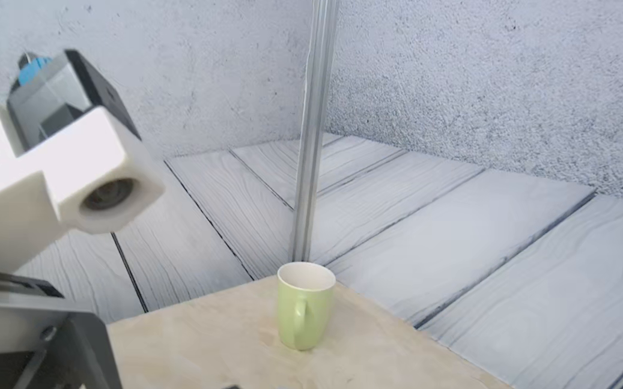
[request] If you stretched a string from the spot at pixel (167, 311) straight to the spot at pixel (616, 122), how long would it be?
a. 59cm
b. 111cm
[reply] a
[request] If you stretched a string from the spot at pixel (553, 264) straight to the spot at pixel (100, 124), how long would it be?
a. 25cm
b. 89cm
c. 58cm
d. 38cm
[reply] c
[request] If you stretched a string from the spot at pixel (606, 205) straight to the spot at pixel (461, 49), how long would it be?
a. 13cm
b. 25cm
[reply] b
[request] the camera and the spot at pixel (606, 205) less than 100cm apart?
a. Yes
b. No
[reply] a
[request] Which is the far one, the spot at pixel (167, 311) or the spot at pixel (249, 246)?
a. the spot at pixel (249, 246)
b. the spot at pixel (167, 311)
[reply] a
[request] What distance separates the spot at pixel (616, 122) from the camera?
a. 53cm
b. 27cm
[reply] a
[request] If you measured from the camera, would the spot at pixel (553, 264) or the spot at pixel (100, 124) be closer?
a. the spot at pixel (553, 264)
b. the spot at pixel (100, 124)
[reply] b
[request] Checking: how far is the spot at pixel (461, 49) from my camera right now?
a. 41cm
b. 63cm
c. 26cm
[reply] b
